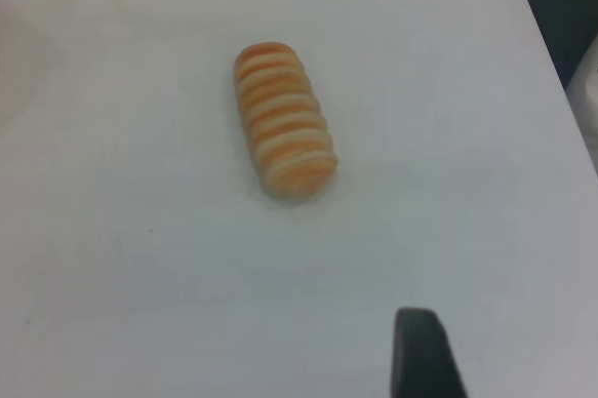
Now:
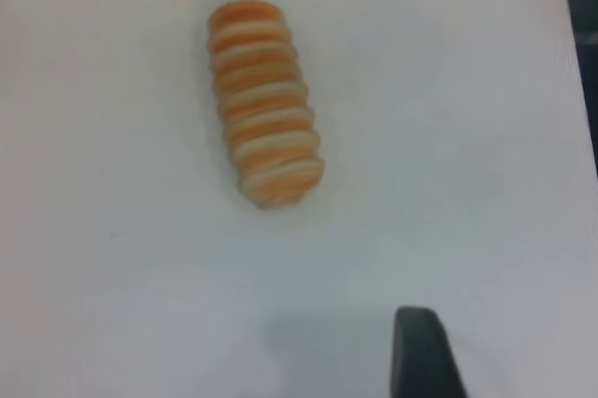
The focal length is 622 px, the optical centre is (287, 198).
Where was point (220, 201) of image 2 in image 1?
[245, 201]
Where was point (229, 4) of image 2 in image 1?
[250, 46]
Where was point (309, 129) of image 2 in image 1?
[321, 129]
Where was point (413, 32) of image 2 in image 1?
[411, 68]
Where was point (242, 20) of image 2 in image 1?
[261, 54]
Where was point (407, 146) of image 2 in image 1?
[414, 153]
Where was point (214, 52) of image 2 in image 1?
[239, 81]
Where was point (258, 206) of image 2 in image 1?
[280, 201]
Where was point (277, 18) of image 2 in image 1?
[290, 53]
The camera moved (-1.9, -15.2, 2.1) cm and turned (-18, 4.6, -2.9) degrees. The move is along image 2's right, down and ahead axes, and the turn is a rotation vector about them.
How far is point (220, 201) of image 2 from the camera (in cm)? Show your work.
Match in image 1: (245, 201)
Lens distortion: small
With the camera's turn undone = (245, 201) rotated by (18, -4.6, 2.9) degrees = (196, -5)
Parallax in y = -5 - 201 = -206 px
Pixels from centre = -5 - 198 = -203 px
Depth = (focal length * move down - pixels from centre * move ahead) / parallax = (622 * (-15.2) - (-203) * 2.1) / (-206) = (-9454.4 - (-426.3)) / (-206) = -9028.1 / (-206) = 43.8 cm
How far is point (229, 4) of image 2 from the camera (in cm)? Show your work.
Match in image 1: (250, 46)
Lens distortion: small
With the camera's turn undone = (250, 46) rotated by (18, -4.6, 2.9) degrees = (205, -193)
Parallax in y = -193 - 4 = -197 px
Pixels from centre = -193 - 198 = -391 px
Depth = (focal length * move down - pixels from centre * move ahead) / parallax = (622 * (-15.2) - (-391) * 2.1) / (-197) = (-9454.4 - (-821.1)) / (-197) = -8633.3 / (-197) = 43.8 cm
